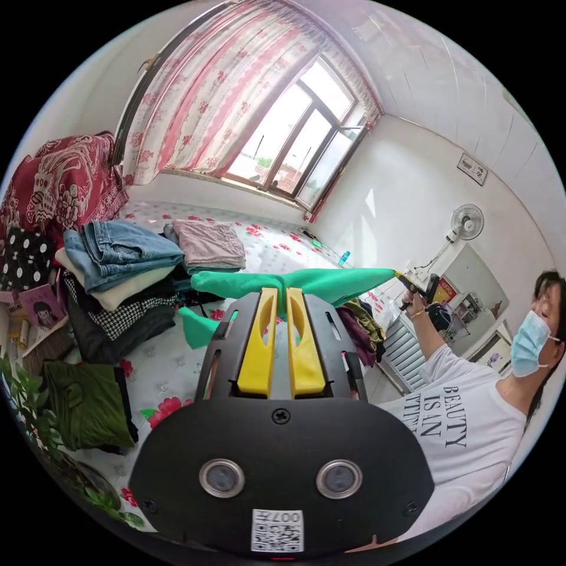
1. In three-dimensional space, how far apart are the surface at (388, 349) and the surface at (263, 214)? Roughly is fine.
roughly 277 centimetres
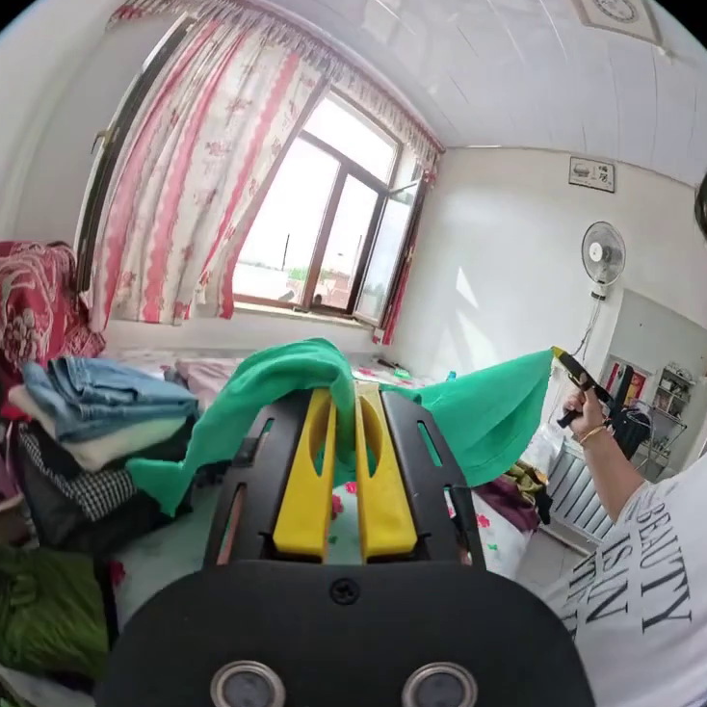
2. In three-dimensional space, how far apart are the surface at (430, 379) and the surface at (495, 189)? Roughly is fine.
roughly 215 centimetres
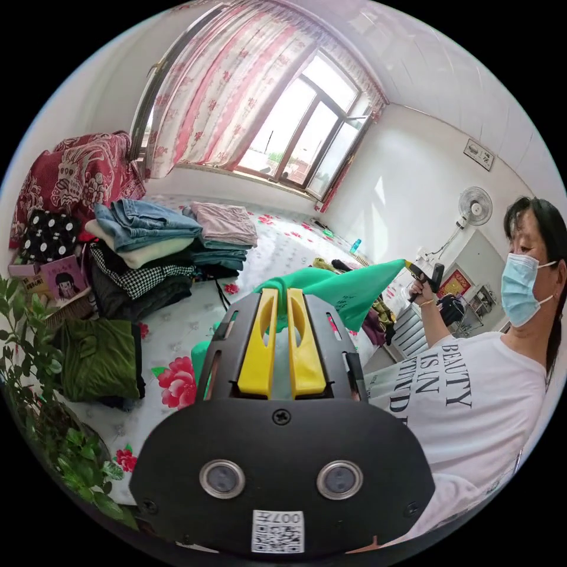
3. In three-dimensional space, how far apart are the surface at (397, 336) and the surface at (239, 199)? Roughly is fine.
roughly 300 centimetres
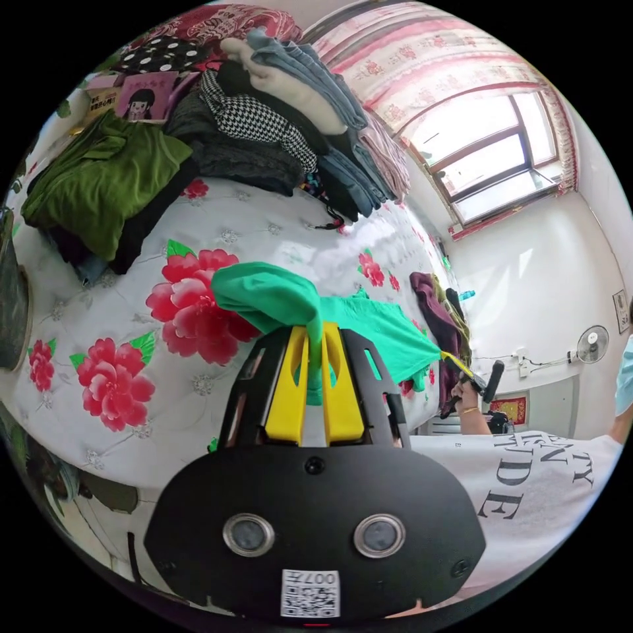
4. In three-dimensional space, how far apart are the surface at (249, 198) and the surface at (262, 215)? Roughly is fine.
roughly 6 centimetres
